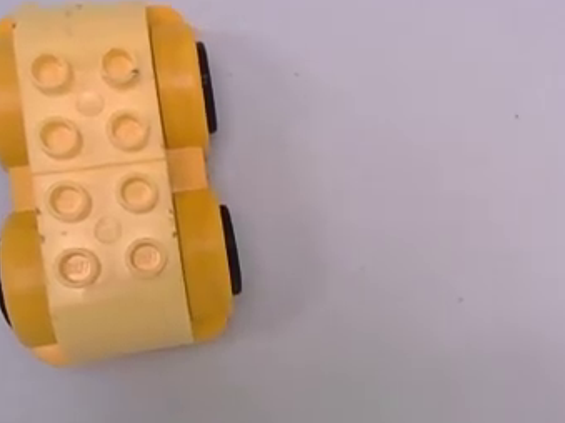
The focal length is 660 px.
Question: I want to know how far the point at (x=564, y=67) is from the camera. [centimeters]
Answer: It's roughly 22.5 cm from the lens.

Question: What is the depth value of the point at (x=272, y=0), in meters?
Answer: It's about 0.215 m away.

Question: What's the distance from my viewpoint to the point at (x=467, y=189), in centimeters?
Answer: Maybe 21.6 cm.

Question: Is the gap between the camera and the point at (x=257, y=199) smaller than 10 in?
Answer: yep

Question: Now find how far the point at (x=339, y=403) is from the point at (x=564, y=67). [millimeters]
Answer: It comes to 141 mm.

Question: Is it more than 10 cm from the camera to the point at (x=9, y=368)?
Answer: yep

